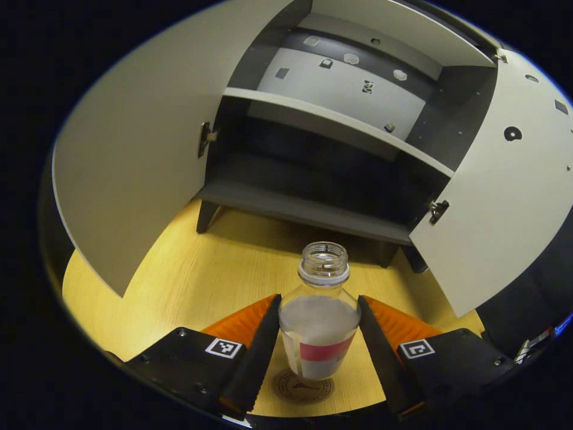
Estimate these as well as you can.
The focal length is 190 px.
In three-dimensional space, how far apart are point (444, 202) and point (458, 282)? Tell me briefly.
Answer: It's about 17 cm.
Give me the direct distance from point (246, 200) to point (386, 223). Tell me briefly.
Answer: Somewhere around 29 cm.
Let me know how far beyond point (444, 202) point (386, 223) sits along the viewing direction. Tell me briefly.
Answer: Just about 11 cm.
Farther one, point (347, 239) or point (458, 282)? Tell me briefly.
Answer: Point (347, 239) is the farther one.
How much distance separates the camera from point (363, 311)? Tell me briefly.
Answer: That's 12 cm.
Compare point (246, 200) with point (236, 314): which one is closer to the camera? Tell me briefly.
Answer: Point (236, 314) is closer.
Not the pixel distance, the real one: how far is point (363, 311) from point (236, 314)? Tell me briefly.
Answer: Just about 9 cm.
